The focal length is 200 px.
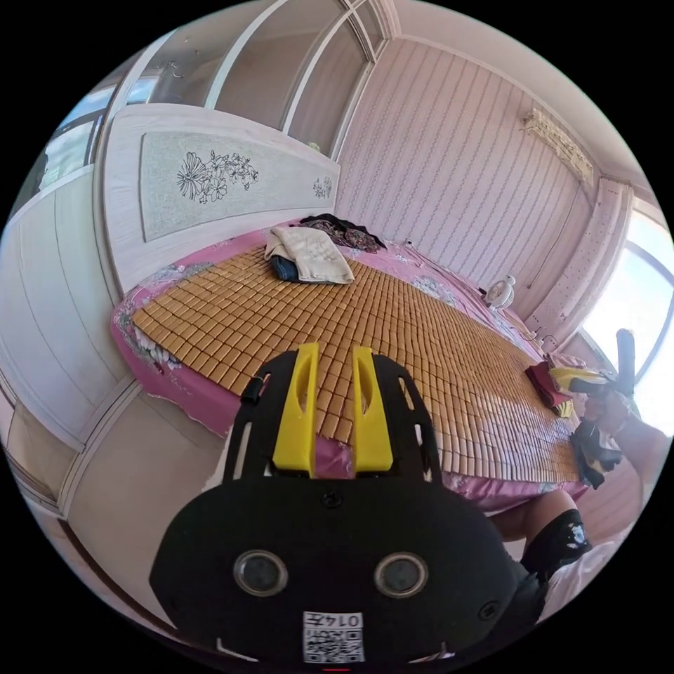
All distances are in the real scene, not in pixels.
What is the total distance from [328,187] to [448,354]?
1.694m

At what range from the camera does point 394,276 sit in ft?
3.178

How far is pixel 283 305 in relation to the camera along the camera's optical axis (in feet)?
1.652

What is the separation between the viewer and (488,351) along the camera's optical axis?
0.741m

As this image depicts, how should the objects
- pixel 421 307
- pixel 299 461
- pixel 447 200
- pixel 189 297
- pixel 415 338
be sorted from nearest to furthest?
pixel 299 461
pixel 189 297
pixel 415 338
pixel 421 307
pixel 447 200

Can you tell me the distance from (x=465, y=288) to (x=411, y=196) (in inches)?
40.86

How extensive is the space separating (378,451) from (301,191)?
1467 mm

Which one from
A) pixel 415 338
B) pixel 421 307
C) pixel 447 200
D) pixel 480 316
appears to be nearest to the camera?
pixel 415 338

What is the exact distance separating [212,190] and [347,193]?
161.5cm

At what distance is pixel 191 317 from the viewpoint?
0.371 m

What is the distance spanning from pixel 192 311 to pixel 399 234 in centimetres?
201.3

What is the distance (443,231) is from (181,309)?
2.187 m

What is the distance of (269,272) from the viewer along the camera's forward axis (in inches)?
23.86

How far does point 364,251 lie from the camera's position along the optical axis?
1.164 m

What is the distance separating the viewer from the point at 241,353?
35.7 cm

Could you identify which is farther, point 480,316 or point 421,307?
point 480,316

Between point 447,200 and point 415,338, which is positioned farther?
point 447,200

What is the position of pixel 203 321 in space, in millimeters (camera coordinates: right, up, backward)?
(-297, 52, -376)

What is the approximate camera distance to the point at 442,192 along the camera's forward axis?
1.399 m

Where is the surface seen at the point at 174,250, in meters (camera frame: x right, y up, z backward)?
(-0.541, 0.311, -0.471)

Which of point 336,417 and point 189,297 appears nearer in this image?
point 336,417

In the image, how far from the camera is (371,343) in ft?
1.649

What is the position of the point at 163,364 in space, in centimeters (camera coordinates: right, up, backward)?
(-36.7, -3.9, -31.5)
